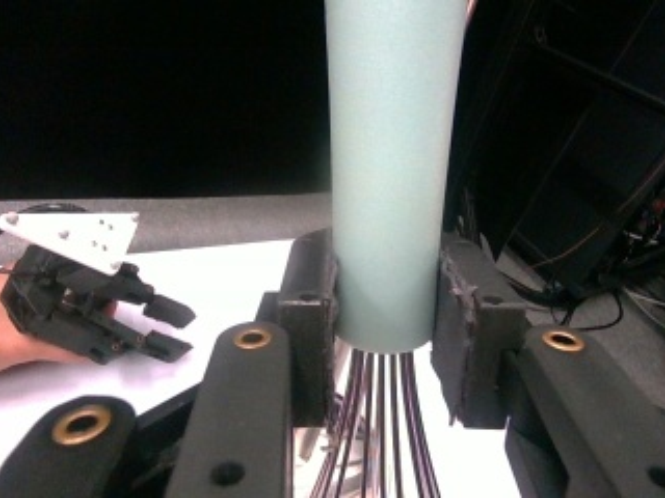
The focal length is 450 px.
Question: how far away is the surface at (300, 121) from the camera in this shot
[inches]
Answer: 52.0 inches

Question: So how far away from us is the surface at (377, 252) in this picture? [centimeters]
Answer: 8.7 centimeters

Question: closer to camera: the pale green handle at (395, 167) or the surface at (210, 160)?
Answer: the pale green handle at (395, 167)

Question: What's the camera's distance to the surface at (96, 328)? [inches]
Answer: 12.9 inches

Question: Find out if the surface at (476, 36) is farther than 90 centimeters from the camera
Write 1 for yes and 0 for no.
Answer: 1

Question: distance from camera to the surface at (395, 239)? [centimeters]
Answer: 8.6 centimeters

